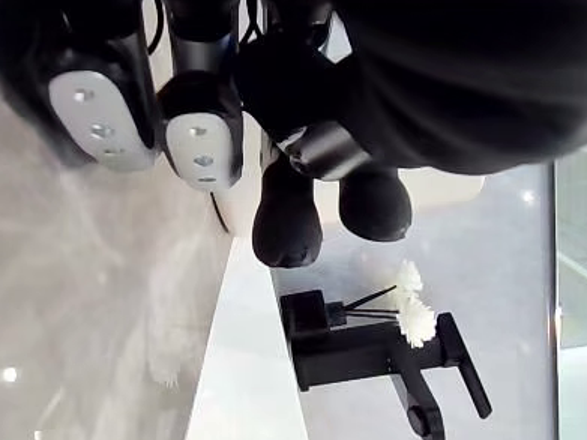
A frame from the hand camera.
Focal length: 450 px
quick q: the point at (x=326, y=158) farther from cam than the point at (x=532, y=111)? Yes
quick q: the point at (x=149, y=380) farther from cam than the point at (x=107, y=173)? Yes
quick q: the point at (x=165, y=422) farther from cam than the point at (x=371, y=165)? Yes
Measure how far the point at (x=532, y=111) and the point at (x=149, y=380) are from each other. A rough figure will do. My estimate is 14 cm.
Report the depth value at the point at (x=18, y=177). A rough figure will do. Roughly 9 cm from the viewpoint.
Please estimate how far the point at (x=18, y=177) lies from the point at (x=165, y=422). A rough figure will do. Roughly 12 cm in a straight line.
